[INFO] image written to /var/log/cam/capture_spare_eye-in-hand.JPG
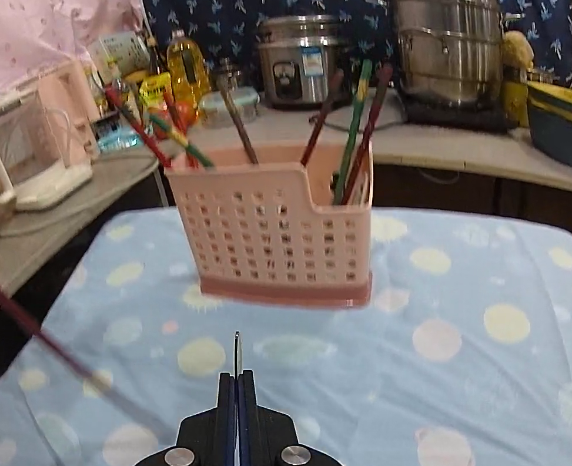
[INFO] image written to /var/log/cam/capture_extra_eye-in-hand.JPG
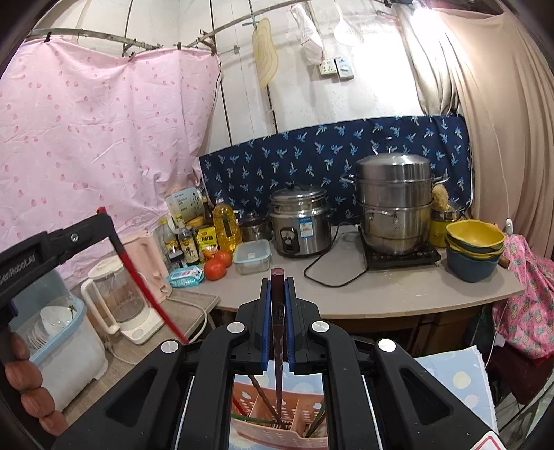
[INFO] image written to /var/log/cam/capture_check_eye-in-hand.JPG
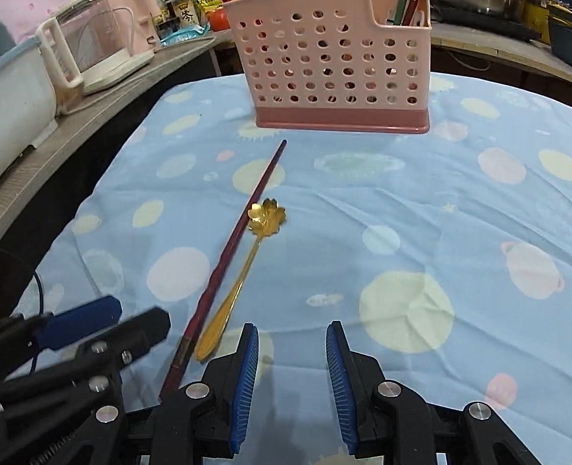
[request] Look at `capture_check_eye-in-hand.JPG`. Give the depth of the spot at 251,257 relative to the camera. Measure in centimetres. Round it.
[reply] approx. 20 centimetres
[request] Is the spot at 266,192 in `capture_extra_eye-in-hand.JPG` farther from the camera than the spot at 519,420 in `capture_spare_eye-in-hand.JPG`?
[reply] yep
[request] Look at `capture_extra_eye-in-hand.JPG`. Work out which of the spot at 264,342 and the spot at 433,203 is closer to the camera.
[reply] the spot at 264,342
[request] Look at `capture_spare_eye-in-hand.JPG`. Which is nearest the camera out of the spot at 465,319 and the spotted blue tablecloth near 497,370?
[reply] the spotted blue tablecloth near 497,370
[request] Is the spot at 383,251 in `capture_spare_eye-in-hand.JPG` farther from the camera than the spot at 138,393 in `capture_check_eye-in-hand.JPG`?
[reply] yep
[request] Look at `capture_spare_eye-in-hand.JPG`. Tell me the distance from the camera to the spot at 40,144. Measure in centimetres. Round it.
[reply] approx. 61 centimetres
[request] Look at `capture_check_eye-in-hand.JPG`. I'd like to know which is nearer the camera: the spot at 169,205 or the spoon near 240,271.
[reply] the spoon near 240,271
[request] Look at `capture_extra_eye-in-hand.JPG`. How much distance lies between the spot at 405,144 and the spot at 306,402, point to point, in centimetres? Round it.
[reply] approx. 102 centimetres
